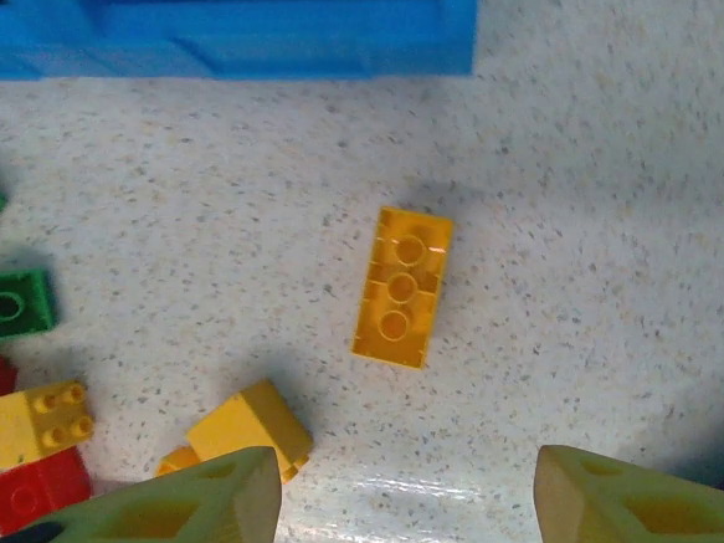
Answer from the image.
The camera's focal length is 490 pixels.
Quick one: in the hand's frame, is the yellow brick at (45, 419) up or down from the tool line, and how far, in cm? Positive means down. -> 7.7
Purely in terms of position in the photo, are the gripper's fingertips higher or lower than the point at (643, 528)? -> Higher
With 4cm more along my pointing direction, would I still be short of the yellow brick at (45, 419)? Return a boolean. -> True
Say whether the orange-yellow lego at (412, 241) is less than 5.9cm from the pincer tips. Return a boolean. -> False
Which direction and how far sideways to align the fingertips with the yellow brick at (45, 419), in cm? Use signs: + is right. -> -16.3
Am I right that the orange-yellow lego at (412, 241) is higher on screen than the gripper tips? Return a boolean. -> True
